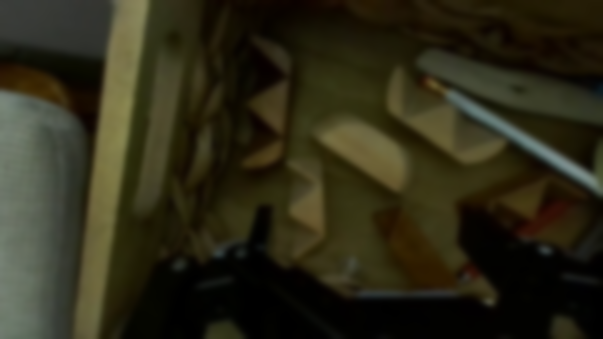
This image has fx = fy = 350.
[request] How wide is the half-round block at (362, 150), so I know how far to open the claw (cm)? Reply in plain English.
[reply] About 2.4 cm across.
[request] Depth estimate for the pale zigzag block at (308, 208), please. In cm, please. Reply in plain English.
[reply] About 20.9 cm.
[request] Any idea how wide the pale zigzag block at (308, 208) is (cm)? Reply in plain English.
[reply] Roughly 2.1 cm.
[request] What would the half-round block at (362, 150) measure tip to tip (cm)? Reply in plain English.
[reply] 6.5 cm.
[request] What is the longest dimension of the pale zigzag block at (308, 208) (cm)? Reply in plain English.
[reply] Estimated 5.9 cm.
